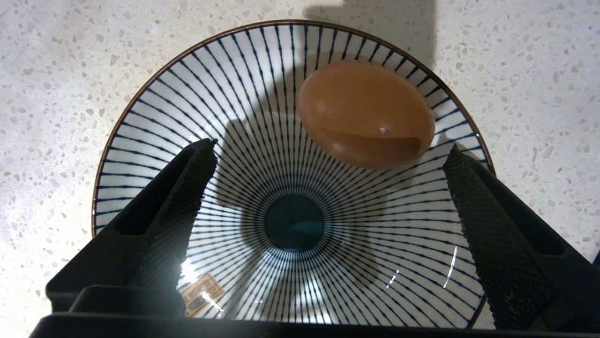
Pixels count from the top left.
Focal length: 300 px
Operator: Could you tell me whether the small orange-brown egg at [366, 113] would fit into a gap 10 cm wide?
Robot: yes
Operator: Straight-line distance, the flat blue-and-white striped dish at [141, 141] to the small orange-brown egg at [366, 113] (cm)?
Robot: approx. 10.2 cm
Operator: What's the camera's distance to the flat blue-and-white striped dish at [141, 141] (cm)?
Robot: approx. 13.9 cm
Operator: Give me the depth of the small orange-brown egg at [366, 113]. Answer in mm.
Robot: approx. 120 mm
